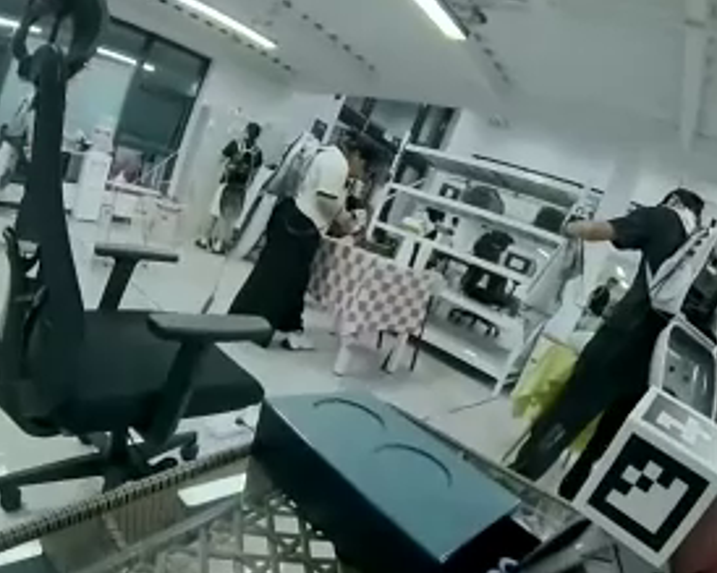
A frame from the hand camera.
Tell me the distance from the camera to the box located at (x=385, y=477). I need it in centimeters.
31.7
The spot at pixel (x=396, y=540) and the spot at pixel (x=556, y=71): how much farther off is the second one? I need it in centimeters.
300.2
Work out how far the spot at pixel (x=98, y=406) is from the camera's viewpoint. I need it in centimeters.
70.7
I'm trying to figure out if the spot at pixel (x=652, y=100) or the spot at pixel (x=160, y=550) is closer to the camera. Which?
spot at pixel (x=160, y=550)
